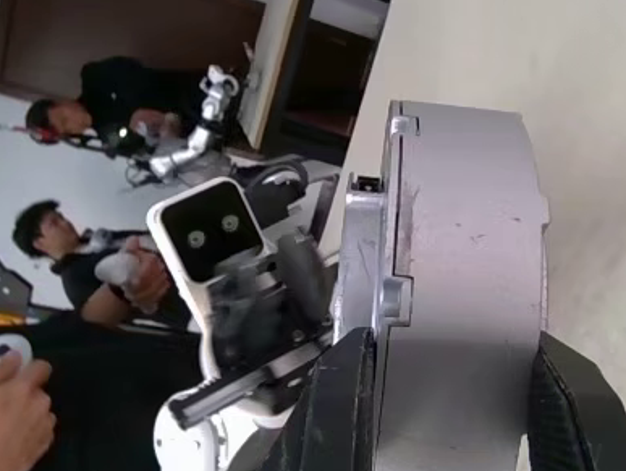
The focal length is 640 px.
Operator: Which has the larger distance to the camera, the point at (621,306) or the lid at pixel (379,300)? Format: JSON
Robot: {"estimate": "point at (621,306)"}
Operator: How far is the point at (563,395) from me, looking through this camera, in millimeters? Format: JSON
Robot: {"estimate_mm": 77}
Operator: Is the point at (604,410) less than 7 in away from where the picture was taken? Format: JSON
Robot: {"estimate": true}
